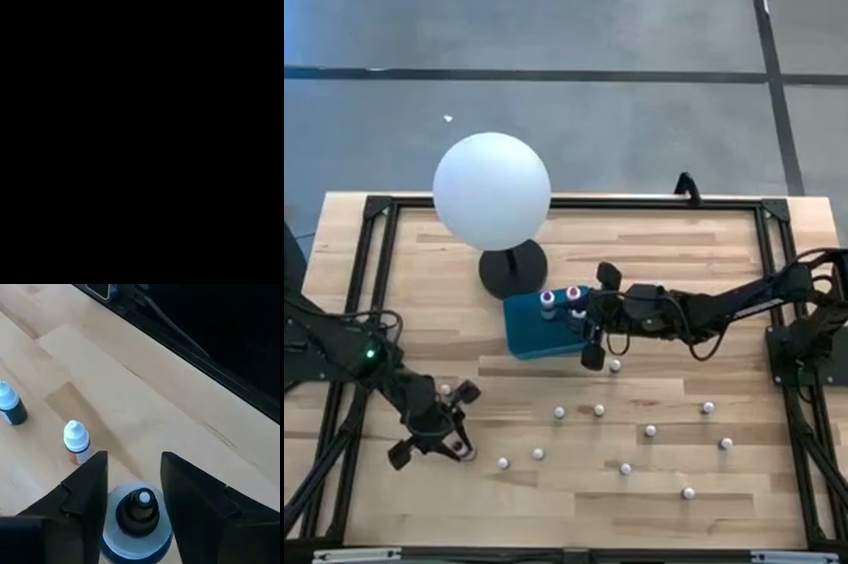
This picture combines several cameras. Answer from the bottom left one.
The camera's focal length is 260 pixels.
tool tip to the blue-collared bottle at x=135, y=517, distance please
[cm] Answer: Around 2.1 centimetres to the blue-collared bottle at x=135, y=517.
